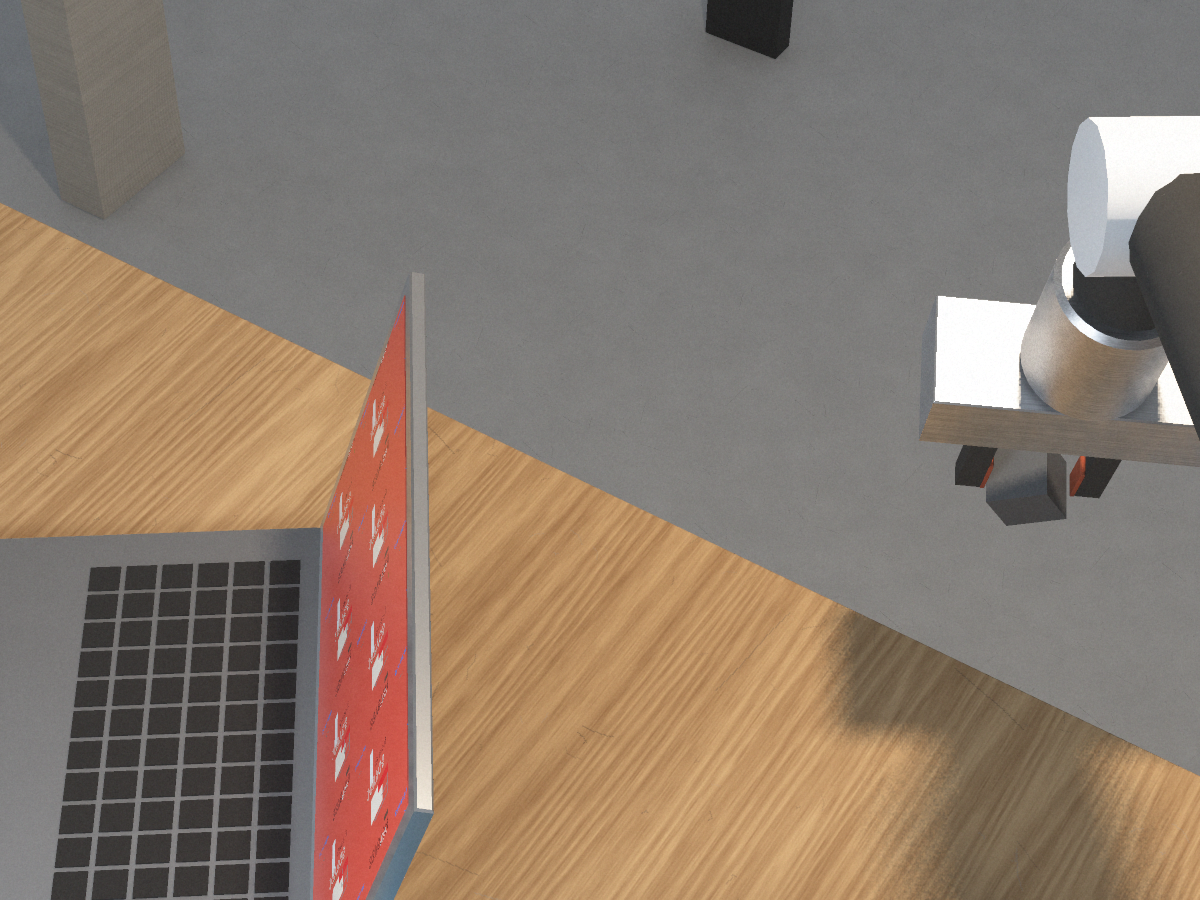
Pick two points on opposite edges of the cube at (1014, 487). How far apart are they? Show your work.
Actual size ≈ 4.2 cm
Edge pixels: (986, 487), (1066, 487)
Size in the image = 1066 − 986 = 80 px
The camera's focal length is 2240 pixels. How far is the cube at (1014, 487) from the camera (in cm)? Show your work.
Distance from the camera = focal length × actual size ÷ size in the image = 2240 × 4.2 ÷ 80 = 117.6 cm
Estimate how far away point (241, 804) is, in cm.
109.0
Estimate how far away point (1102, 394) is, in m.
0.985
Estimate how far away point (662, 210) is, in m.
2.819
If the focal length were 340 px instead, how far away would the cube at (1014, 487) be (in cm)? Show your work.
Distance from the camera = focal length × actual size ÷ size in the image = 340 × 4.2 ÷ 80 = 17.9 cm
